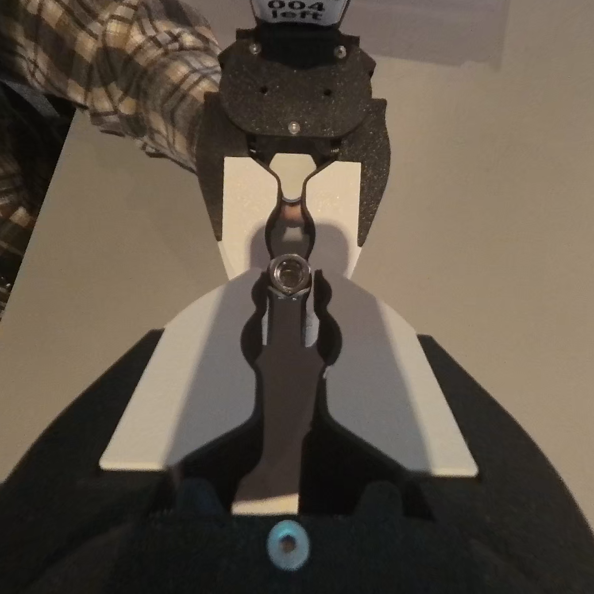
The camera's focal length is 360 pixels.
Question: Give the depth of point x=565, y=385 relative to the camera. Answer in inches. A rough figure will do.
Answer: 11 in

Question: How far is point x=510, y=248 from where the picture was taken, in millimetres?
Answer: 290 mm

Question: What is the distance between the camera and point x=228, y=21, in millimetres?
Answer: 338 mm

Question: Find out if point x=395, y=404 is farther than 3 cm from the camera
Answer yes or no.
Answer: yes

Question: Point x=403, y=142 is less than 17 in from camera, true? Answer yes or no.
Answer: yes

